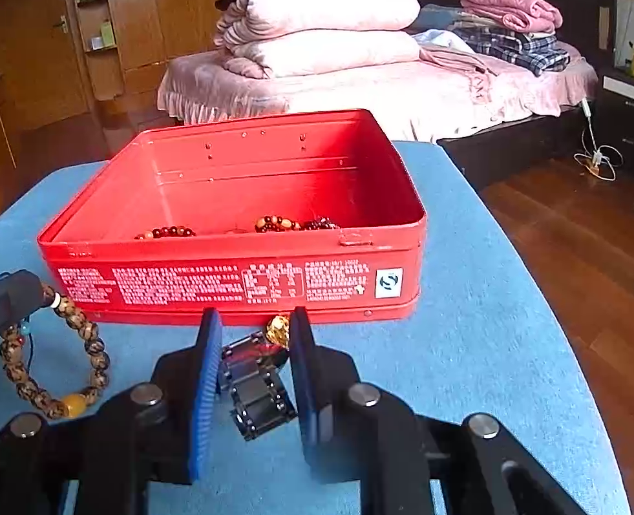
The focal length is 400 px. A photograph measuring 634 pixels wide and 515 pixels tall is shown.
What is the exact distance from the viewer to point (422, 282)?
26.9 centimetres

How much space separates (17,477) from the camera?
0.148 ft

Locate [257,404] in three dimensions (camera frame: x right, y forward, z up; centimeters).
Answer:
(-1.6, 10.6, -4.2)

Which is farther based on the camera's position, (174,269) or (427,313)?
(427,313)

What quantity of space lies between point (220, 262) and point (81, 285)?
0.101 metres

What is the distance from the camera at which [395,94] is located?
1061mm

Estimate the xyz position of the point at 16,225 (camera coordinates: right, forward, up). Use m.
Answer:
(-0.351, 0.370, 0.032)

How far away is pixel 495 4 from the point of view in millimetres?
1346

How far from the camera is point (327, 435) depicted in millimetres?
75

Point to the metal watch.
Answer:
[257, 392]

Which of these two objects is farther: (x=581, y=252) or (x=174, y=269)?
(x=581, y=252)

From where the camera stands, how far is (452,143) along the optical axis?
120.0cm

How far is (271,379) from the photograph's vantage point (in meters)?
0.112

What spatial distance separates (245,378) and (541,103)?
1.767 metres

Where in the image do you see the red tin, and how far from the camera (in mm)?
[229,281], 223 mm

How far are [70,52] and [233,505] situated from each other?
13.129 feet

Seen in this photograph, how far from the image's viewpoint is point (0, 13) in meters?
2.238

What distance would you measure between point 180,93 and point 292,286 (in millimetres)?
1929

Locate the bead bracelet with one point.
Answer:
(60, 362)

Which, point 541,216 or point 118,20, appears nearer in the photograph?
point 541,216
